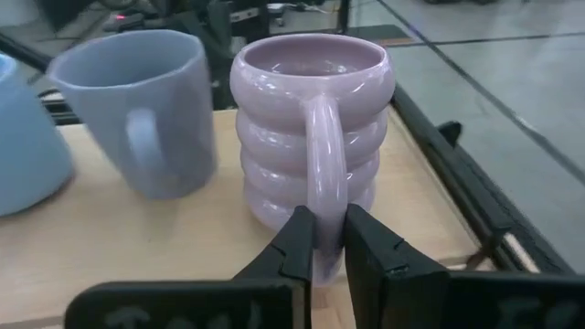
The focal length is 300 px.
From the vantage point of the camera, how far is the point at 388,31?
10.244 feet

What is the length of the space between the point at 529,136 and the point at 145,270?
93.46 inches

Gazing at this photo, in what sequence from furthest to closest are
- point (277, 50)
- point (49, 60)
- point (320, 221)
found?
point (49, 60) → point (277, 50) → point (320, 221)

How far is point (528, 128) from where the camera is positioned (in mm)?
1950

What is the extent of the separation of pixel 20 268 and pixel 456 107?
8.111ft

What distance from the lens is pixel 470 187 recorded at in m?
0.189

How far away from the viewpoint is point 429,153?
237 millimetres

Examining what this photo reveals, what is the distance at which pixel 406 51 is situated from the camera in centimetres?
286.9

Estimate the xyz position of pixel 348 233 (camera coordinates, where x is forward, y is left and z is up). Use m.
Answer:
(0.091, -0.017, -0.021)

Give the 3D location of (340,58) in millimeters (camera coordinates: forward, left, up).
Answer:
(165, -26, 60)

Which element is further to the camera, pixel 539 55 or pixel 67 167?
pixel 539 55

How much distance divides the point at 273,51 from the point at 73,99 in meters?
0.111

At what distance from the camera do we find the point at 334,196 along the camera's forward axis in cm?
9.5

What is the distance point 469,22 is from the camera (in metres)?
3.280

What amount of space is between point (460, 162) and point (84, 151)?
313 millimetres

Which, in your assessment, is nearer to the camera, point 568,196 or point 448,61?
point 568,196

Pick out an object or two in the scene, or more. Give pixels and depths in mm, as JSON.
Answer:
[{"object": "lilac mug", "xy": [306, 129], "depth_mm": 105}, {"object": "shelf", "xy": [138, 247], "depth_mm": 196}]

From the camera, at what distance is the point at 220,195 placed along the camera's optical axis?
0.228m
